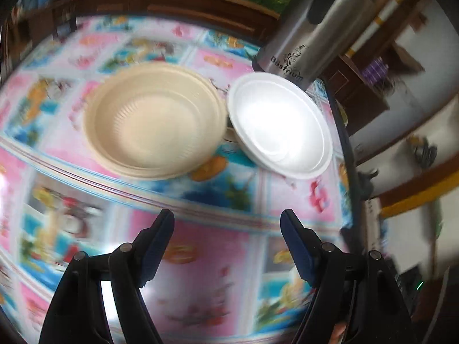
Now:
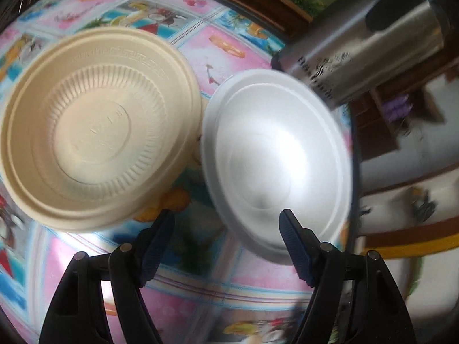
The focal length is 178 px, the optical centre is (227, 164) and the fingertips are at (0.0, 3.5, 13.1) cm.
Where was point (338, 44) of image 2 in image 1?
[295, 40]
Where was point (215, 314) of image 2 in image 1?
[264, 243]
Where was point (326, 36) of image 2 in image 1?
[285, 35]
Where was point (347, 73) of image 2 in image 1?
[308, 57]
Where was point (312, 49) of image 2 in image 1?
[279, 49]
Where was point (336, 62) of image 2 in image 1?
[297, 53]
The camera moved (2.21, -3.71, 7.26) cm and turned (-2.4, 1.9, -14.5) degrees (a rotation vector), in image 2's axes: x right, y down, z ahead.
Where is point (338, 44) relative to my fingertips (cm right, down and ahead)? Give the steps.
Match in image 1: (295, 40)
Lens distortion: too large to triangulate
Depth by eye ≈ 13.8 cm
Right of the camera ≈ 12.8 cm
Down from the camera ≈ -13.8 cm
From the fingertips = (right, down, depth) − fingertips = (12.8, -13.8, 13.8) − (0.0, 3.5, 13.1) = (12.8, -17.3, 0.7) cm
If I closed now, would that point be between the fingertips? no
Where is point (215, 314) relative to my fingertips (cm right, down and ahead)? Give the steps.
Match in image 1: (264, 243)
Lens distortion: too large to triangulate
Depth by eye ≈ 10.5 cm
Right of the camera ≈ -0.9 cm
Down from the camera ≈ 12.1 cm
From the fingertips = (right, down, depth) − fingertips = (-0.9, 12.1, 10.5) − (0.0, 3.5, 13.1) = (-0.9, 8.6, -2.6) cm
If I closed now, would that point be between the fingertips? no
